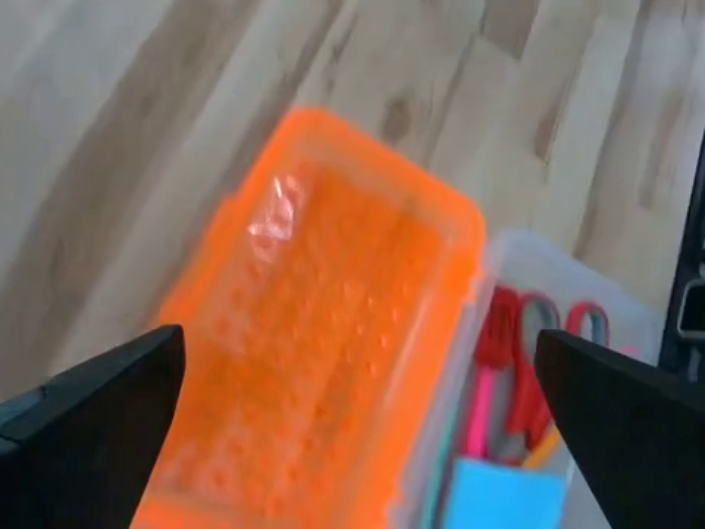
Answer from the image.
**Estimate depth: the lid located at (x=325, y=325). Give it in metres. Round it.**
0.27m

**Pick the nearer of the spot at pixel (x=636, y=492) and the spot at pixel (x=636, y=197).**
The spot at pixel (x=636, y=492)

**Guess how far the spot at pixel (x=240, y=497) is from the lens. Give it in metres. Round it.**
0.24m

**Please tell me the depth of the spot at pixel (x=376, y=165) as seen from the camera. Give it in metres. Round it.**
0.30m

